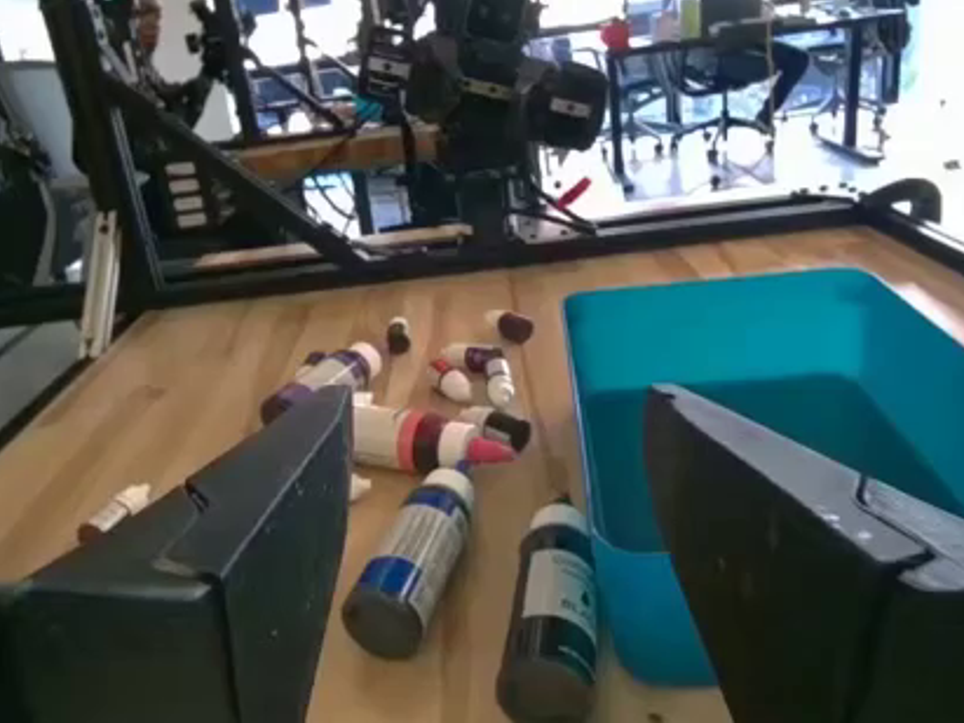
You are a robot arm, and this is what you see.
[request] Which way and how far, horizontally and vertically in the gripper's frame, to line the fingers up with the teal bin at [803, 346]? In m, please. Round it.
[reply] right 0.21 / down 0.14
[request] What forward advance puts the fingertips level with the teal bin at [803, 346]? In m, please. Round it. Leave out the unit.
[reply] 0.33
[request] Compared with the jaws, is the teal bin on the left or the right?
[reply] right
